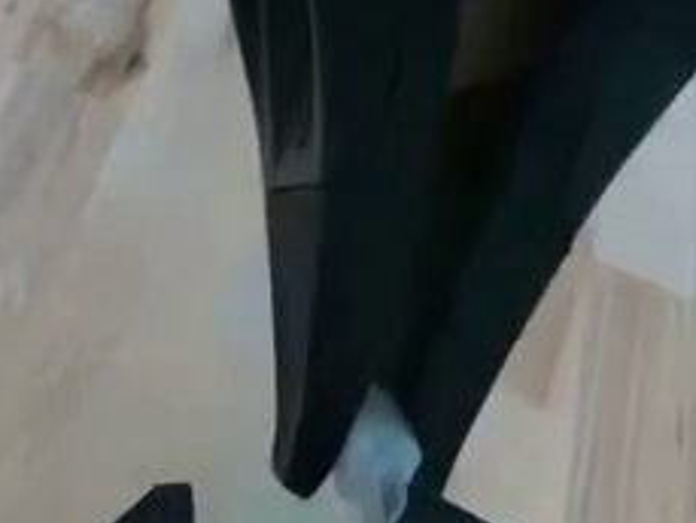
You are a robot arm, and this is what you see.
The spot at pixel (x=77, y=92) appears at a camera distance of 329 mm.
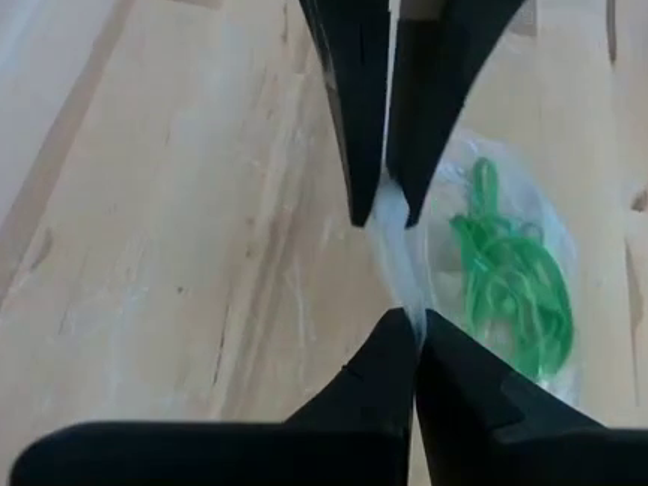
The spot at pixel (x=605, y=259) appears at a camera distance of 217 mm.
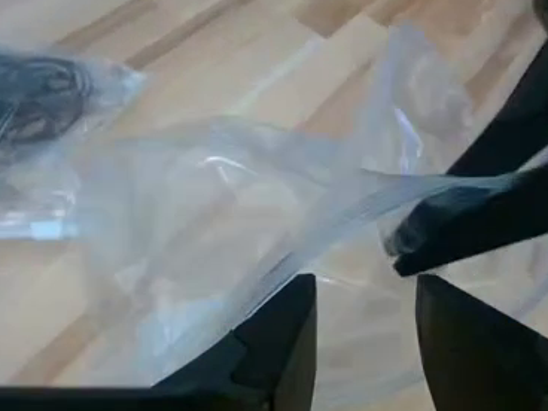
The spot at pixel (x=471, y=100) appears at a camera distance of 388 mm.
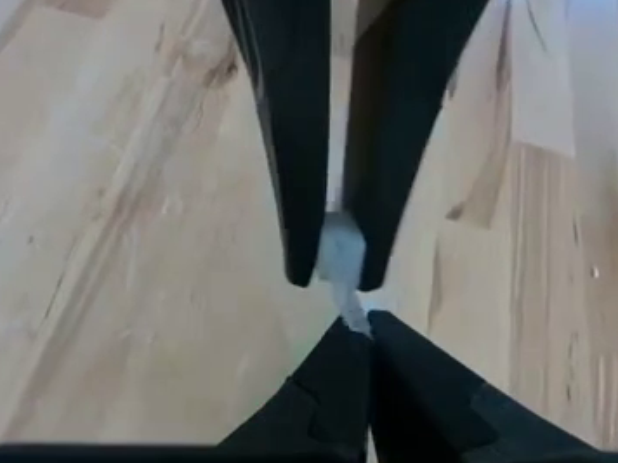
The spot at pixel (x=389, y=141) appears at a camera distance of 100 mm.
